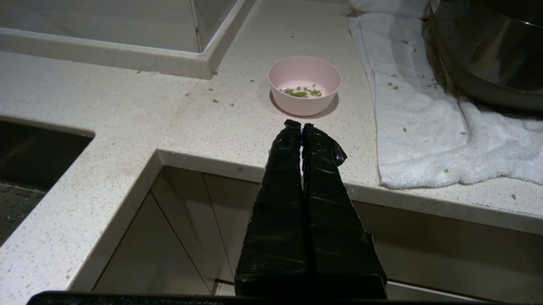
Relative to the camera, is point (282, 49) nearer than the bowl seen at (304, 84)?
Nope.
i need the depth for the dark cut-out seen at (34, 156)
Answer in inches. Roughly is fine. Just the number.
20
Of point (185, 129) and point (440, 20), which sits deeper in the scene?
point (440, 20)
